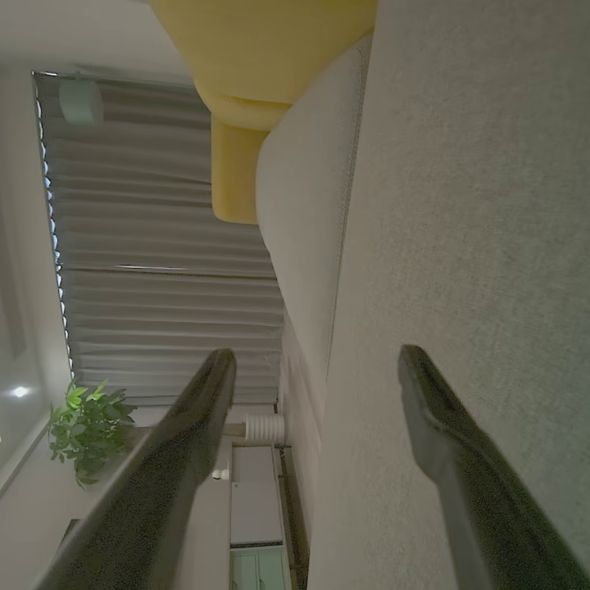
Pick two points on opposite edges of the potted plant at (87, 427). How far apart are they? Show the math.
Physical size ≈ 76.7 cm
Edge pixels: (59, 460), (122, 389)
Size in pixels = sqrt((122 - 59)^2 + (460 - 389)^2) = 95 px
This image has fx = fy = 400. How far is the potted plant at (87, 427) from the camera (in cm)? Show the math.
Depth = focal length * physical size / size in pixels = 400 * 76.7 / 95 = 322.9 cm
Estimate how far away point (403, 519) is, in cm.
23.0
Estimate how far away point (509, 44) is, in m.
0.156
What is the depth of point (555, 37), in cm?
13.3
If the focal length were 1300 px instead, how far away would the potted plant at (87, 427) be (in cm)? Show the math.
Depth = focal length * physical size / size in pixels = 1300 * 76.7 / 95 = 1049.6 cm
